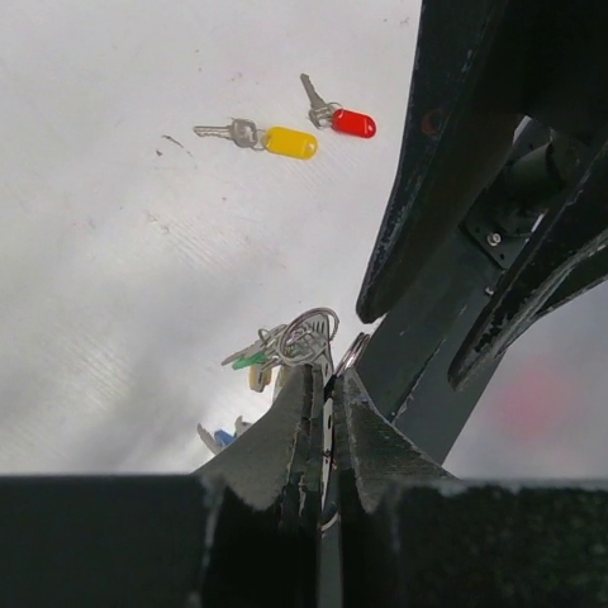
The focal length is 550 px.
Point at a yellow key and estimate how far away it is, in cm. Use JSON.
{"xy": [294, 145], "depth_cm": 44.5}
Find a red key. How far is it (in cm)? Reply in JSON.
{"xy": [354, 123], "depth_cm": 47.6}
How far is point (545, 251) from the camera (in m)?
0.113
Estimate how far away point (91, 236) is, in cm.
37.0
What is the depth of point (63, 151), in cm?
36.7
